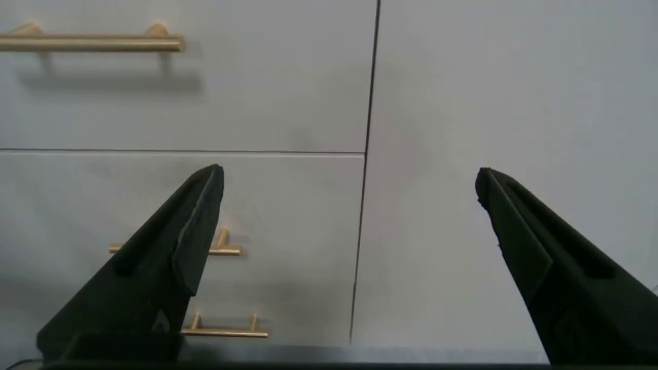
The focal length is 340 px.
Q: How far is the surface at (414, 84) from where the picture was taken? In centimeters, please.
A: 27.4 centimeters
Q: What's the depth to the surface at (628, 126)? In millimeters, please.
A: 299 millimeters
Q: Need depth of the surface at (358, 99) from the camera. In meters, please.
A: 0.284 meters
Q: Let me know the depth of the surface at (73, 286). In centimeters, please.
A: 52.8 centimeters
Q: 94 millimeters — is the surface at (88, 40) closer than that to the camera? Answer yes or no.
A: No
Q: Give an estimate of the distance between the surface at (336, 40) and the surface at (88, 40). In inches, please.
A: 6.6 inches
